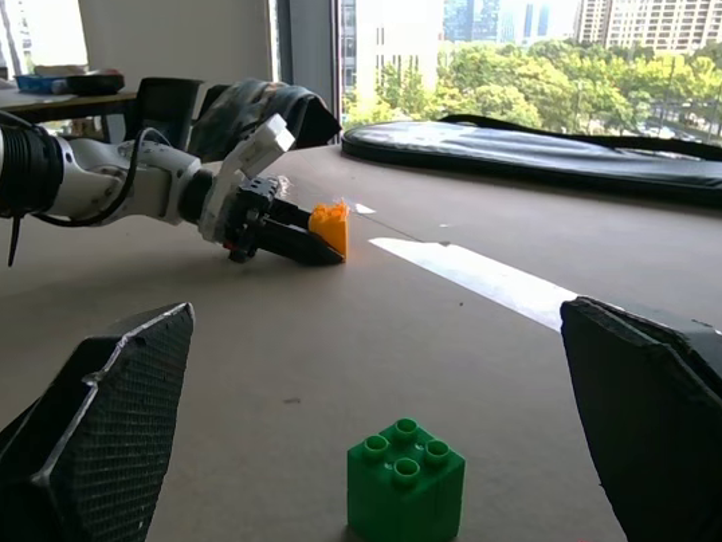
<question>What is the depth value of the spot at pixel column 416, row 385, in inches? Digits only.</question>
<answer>11.5</answer>
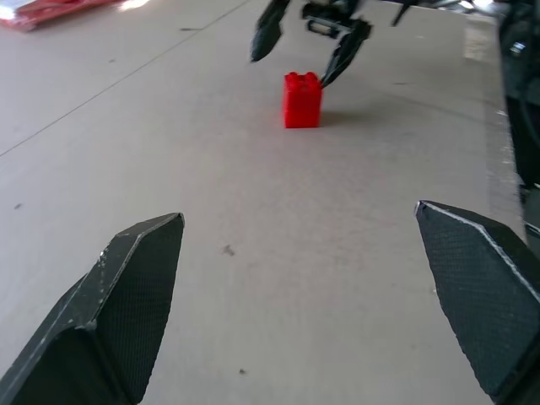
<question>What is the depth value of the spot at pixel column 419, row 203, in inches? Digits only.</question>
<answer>3.8</answer>
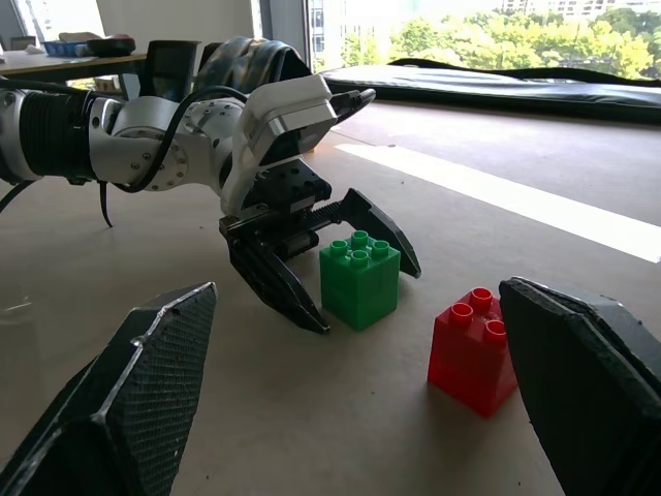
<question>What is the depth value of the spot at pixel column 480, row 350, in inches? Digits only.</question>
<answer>6.1</answer>
